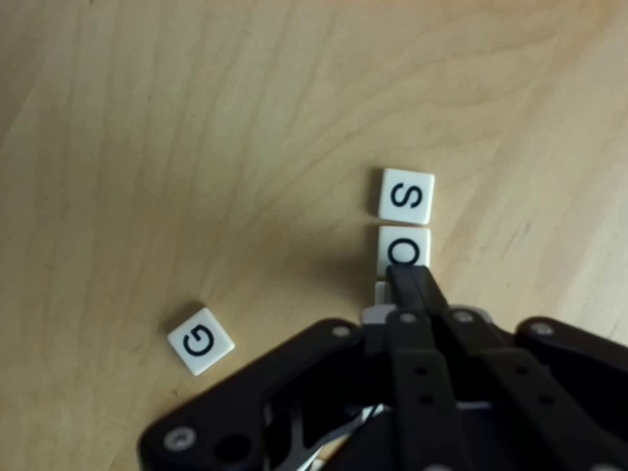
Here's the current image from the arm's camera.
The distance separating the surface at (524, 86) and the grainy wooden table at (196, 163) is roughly 124 millimetres.
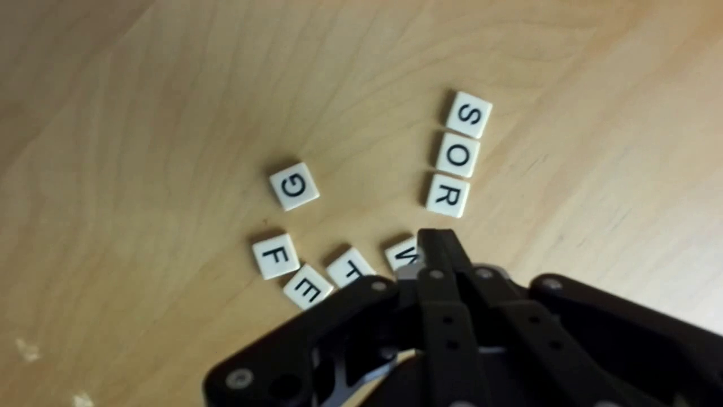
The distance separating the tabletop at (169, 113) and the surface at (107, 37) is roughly 43 millimetres.
